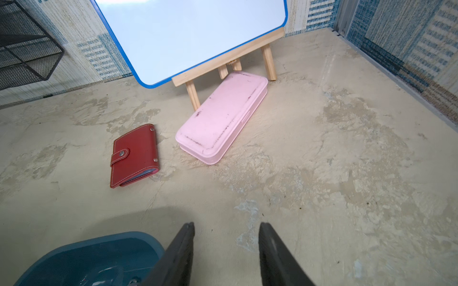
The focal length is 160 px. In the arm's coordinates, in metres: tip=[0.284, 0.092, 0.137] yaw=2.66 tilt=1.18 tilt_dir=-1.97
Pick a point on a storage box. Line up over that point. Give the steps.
Storage box: at (207, 134)
Spot straight below the gripper: (246, 260)
Offset right in the image ≈ -0.049 m
Offset up in the image ≈ 0.158 m
Image right, in the arm's axes = (cos(yaw), sin(yaw)) = (cos(2.66), sin(2.66)) = (-0.886, 0.463)
Image up, in the arm's axes = (-sin(yaw), cos(yaw)) = (-0.463, -0.886)
Move = offset right · image right + offset up · image up = -0.049 · (-0.886, 0.463) + 0.158 · (-0.463, -0.886) = (-0.030, -0.163) m
Goal = tip + move = (0.284, 0.092) + (-0.030, -0.163) = (0.254, -0.071) m
Distance to move = √((-0.030)² + (-0.163)²) = 0.166 m
Lined up already (within 0.02 m)? 0.166 ≥ 0.02, so no
